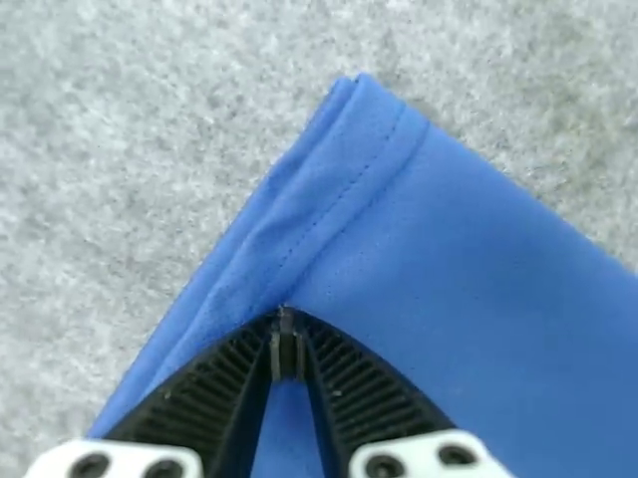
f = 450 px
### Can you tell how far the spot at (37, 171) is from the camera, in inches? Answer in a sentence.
Relative to the camera, the spot at (37, 171) sits at a depth of 4.4 inches.

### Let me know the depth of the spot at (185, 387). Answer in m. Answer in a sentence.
Looking through the camera, the spot at (185, 387) is about 0.092 meters away.

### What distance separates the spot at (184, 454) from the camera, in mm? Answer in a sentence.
In camera coordinates, the spot at (184, 454) has a depth of 72 millimeters.

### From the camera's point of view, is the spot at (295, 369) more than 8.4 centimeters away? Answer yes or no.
yes

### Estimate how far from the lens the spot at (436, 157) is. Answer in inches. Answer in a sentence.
The spot at (436, 157) sits 4.6 inches from the camera.

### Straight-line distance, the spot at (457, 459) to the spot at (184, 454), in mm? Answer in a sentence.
The distance from the spot at (457, 459) to the spot at (184, 454) is 44 millimeters.

